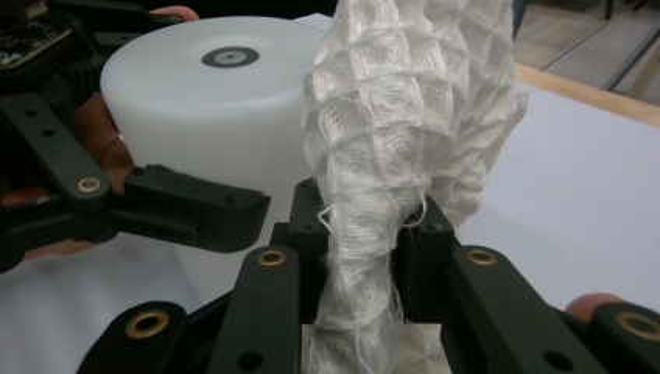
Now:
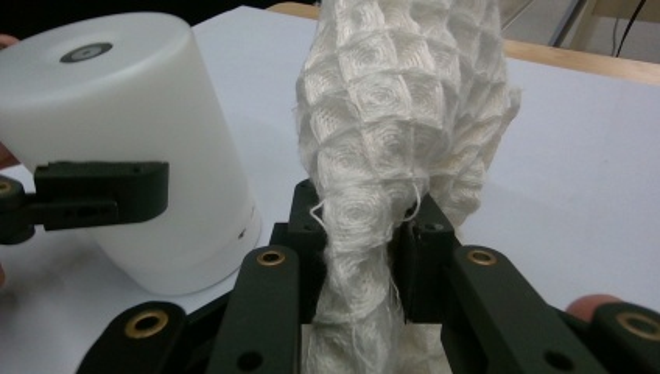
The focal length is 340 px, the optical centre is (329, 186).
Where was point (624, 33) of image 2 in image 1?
out of view
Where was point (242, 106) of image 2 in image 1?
hidden
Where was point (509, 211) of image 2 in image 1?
[594, 274]
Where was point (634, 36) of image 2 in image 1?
out of view
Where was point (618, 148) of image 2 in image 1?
out of view
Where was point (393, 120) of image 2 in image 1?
moved
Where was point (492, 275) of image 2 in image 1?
on the gripper
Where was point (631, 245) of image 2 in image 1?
out of view
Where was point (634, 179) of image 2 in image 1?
out of view
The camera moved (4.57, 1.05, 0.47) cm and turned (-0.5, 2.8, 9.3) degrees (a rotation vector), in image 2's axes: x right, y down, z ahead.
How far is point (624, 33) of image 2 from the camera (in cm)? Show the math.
Same point in image 1: out of view, so can't triangulate
Estimated depth ≈ 119.8 cm
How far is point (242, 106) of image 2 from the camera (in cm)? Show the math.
Same point in image 1: hidden, so can't triangulate
Estimated depth ≈ 32.6 cm
